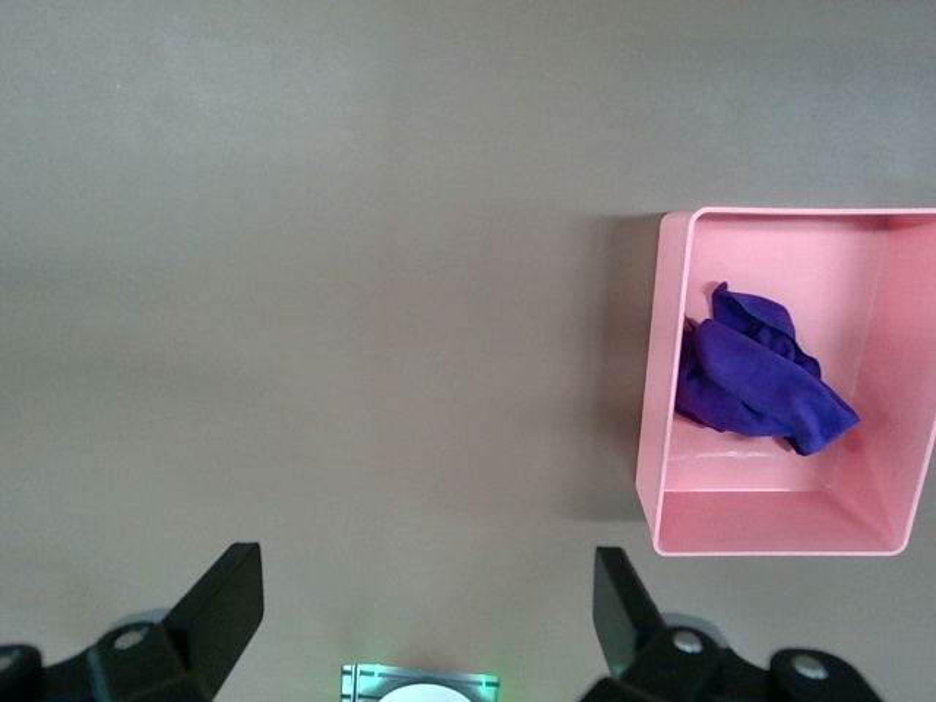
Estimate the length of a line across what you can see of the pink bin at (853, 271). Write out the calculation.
True size ≈ 32.8 cm
Opposite edges: (786, 209), (786, 553)
Size in pixels = 553 - 209 = 344 px
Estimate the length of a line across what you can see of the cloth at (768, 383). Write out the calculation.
True size ≈ 12.0 cm
Opposite edges: (749, 434), (792, 320)
Size in pixels = √((792 - 749)² + (434 - 320)²) = 122 px
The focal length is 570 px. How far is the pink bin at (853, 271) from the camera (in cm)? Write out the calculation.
Distance from the camera = focal length · true size / size in pixels = 570 · 32.8 / 344 = 54.3 cm
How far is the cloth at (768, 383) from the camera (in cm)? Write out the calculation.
Distance from the camera = focal length · true size / size in pixels = 570 · 12.0 / 122 = 56.1 cm
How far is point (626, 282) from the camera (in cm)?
55.9
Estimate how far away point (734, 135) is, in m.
0.519
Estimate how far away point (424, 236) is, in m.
0.544
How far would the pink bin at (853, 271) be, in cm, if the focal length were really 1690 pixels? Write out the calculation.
Distance from the camera = focal length · true size / size in pixels = 1690 · 32.8 / 344 = 161.1 cm
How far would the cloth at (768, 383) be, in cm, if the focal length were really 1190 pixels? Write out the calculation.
Distance from the camera = focal length · true size / size in pixels = 1190 · 12.0 / 122 = 117.0 cm
